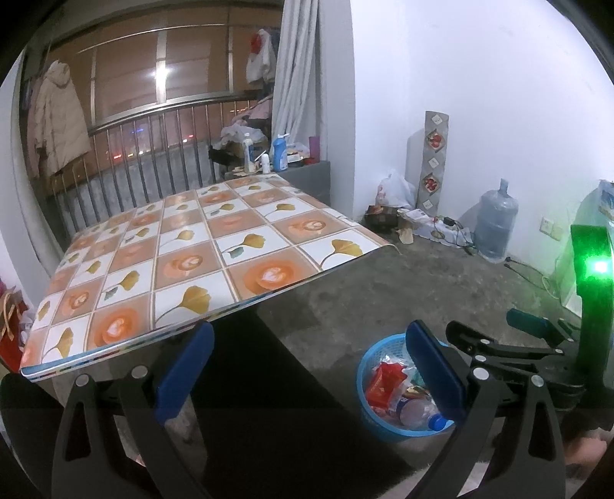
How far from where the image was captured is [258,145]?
5.268ft

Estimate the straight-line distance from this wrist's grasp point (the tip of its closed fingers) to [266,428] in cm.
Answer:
13.3

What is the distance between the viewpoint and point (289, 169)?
118.2 cm

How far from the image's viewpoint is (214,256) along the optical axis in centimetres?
31.3

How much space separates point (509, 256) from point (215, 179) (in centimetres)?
265.9

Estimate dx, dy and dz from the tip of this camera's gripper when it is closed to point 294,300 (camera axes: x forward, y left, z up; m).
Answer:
(0.791, 0.047, -0.130)

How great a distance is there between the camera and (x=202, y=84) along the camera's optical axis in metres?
1.802

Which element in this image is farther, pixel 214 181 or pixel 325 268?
pixel 214 181

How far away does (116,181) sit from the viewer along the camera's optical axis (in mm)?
1669

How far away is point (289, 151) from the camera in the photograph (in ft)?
4.427

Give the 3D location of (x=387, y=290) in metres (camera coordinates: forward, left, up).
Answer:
(0.944, -0.336, -0.134)

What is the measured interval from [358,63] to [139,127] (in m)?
2.008

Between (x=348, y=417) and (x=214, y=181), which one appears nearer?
(x=348, y=417)

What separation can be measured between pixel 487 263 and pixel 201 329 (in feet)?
4.778

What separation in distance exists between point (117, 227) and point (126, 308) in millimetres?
388

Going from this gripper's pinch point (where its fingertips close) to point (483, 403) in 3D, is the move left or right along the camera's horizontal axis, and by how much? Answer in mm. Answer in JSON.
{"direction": "right", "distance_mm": 52}

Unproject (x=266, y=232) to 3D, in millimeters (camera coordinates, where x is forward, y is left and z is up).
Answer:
(371, 65, 42)

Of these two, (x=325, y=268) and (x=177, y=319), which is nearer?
(x=177, y=319)

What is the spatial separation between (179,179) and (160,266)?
2.239 metres

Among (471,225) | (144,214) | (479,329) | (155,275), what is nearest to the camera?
(155,275)

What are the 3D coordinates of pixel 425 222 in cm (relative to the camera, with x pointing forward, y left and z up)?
(129.6, -71.4, 22.2)

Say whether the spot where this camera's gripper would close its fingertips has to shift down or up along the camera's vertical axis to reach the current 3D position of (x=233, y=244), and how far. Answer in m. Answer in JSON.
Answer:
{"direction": "up", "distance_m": 0.056}

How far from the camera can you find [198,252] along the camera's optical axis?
327mm

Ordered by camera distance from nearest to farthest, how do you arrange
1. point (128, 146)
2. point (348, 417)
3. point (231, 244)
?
1. point (348, 417)
2. point (231, 244)
3. point (128, 146)

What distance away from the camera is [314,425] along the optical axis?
181 mm

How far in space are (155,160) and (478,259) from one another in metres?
2.776

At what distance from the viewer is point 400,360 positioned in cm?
45.5
